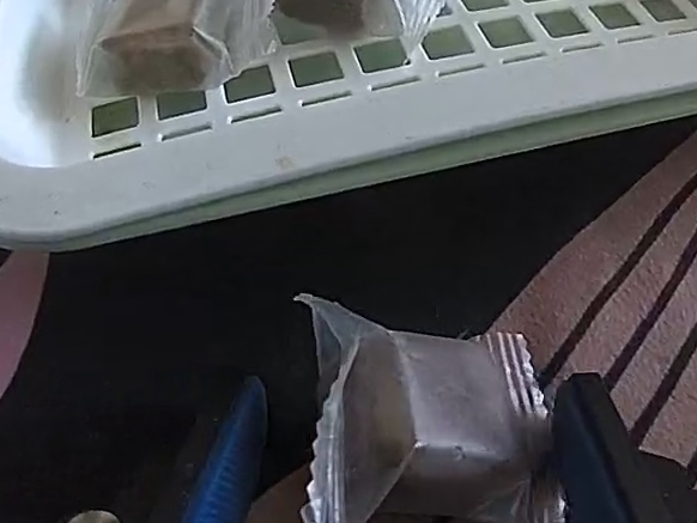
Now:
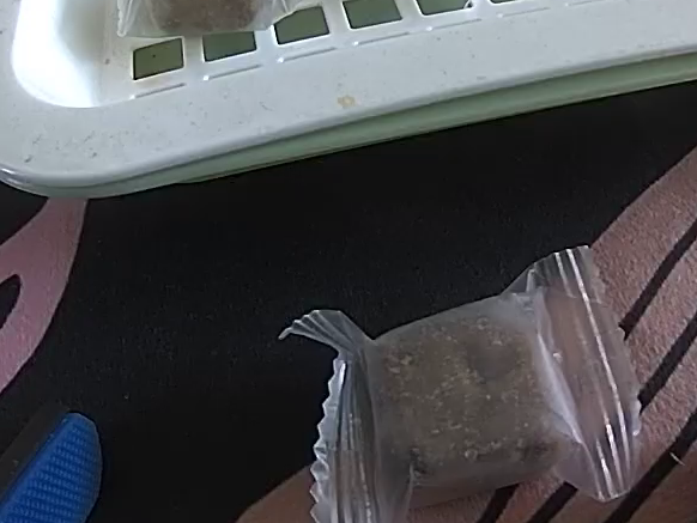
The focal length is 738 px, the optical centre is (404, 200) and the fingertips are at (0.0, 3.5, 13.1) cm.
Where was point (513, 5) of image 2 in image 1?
[449, 62]
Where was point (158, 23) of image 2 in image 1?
[115, 83]
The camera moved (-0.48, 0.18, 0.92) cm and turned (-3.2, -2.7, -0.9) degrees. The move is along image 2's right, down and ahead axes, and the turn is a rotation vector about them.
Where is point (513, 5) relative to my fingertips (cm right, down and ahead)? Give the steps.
Match in image 1: (449, 62)
Lens distortion: small
Without the rotation = (449, 62) rotated by (3.2, 2.7, 0.9) degrees = (487, 19)
Shift in x = 487 - 513 = -26 px
Pixels from centre = 487 - 404 = 83 px
Depth = (focal length * move right - pixels from centre * move ahead) / shift = (738 * (-0.48) - 83 * 0.92) / (-26) = (-354.24 - 76.36) / (-26) = -430.6 / (-26) = 16.6 cm
Right of the camera ≈ 2.5 cm
Down from the camera ≈ -4.5 cm
Offset = (right, down, depth) - fingertips = (2.5, -4.5, 16.6) - (0.0, 3.5, 13.1) = (2.5, -8.0, 3.5) cm
Would the fingertips close on that exact spot? no
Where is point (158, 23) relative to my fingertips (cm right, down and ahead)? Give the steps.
Match in image 1: (115, 83)
Lens distortion: too large to triangulate
Depth ≈ 14.8 cm
Right of the camera ≈ -5.3 cm
Down from the camera ≈ -3.8 cm
Offset = (right, down, depth) - fingertips = (-5.3, -3.8, 14.8) - (0.0, 3.5, 13.1) = (-5.3, -7.3, 1.7) cm
Would the fingertips close on that exact spot? no
